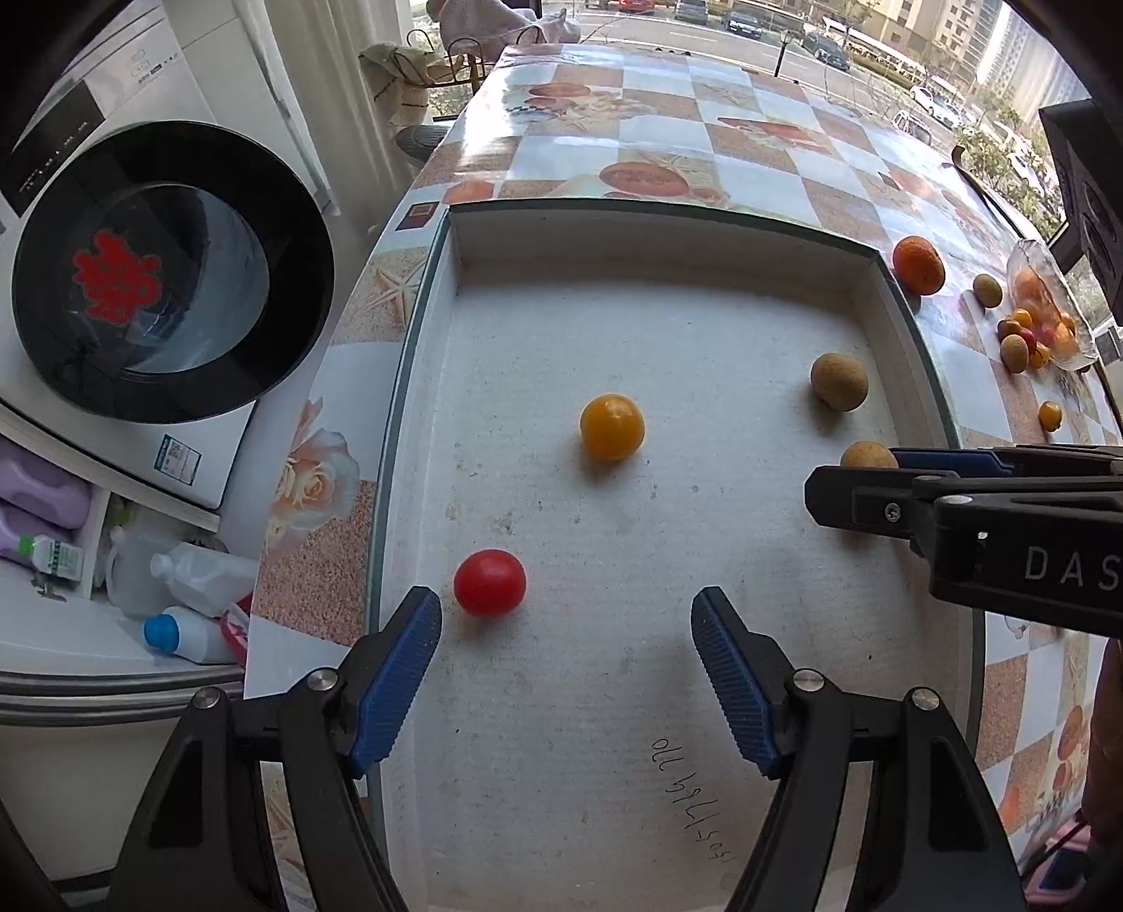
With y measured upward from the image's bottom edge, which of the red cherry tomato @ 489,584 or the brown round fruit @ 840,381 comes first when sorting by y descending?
the brown round fruit
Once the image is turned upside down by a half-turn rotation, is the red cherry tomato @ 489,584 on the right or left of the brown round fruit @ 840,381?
right
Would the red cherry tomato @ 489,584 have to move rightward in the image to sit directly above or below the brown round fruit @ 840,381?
yes
